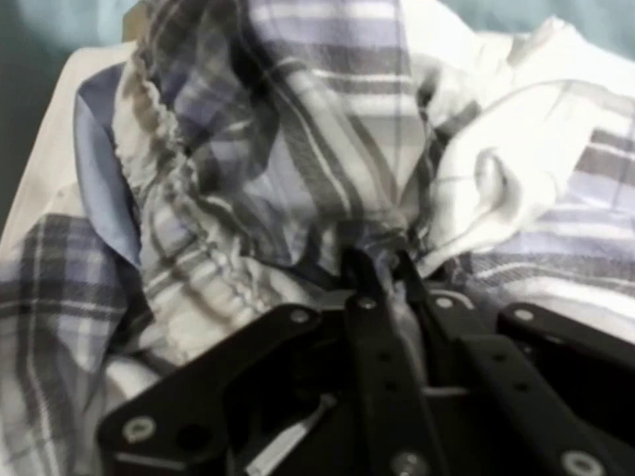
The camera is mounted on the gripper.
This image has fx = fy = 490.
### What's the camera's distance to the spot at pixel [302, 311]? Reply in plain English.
The spot at pixel [302, 311] has a depth from the camera of 12.4 cm.

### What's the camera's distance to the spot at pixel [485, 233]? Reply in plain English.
The spot at pixel [485, 233] has a depth from the camera of 15.1 cm.

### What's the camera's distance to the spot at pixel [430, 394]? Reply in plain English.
The spot at pixel [430, 394] has a depth from the camera of 9.7 cm.

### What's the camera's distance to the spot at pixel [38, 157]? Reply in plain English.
The spot at pixel [38, 157] has a depth from the camera of 21.9 cm.

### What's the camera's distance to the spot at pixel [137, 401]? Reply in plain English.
The spot at pixel [137, 401] has a depth from the camera of 9.0 cm.

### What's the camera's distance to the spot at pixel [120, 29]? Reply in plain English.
The spot at pixel [120, 29] has a depth from the camera of 28.3 cm.

